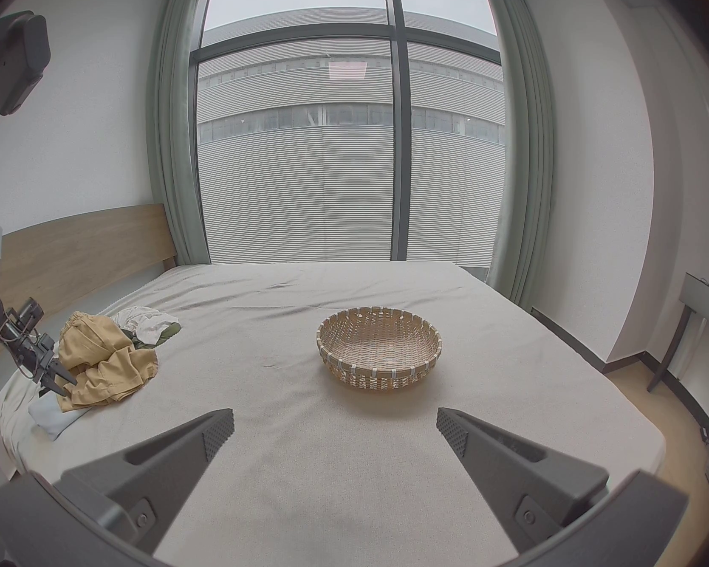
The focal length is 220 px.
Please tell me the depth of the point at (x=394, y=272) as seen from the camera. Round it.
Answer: Looks like 1.2 meters.
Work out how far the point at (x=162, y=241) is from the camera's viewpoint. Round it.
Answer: Looks like 1.2 meters.
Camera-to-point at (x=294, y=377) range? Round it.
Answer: That's 0.4 meters.
